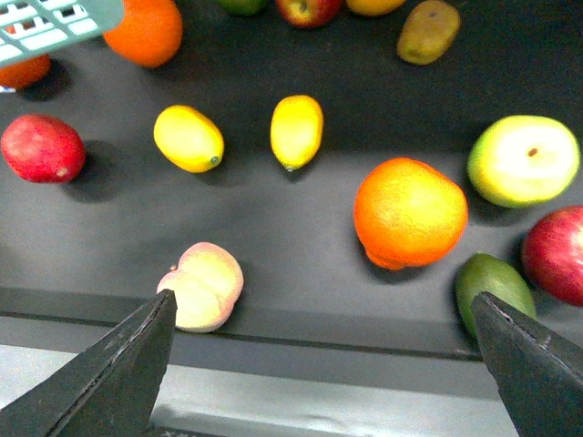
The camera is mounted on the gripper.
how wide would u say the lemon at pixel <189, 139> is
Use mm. 79
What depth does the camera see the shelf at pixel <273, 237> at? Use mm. 382
